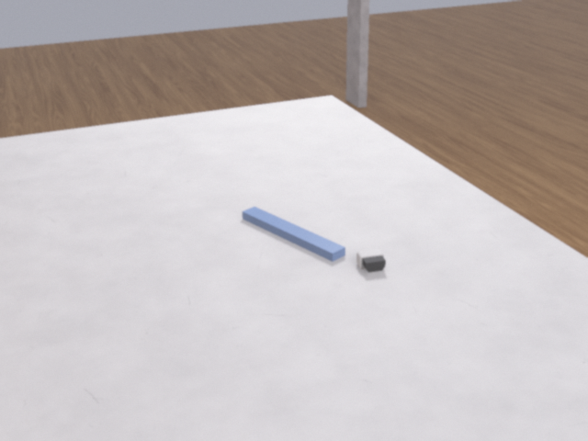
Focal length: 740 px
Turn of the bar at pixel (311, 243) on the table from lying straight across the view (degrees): 46
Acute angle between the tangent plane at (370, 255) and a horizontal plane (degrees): 5
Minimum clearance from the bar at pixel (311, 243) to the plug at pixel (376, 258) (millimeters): 17
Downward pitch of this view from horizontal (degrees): 26
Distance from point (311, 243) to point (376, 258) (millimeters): 75
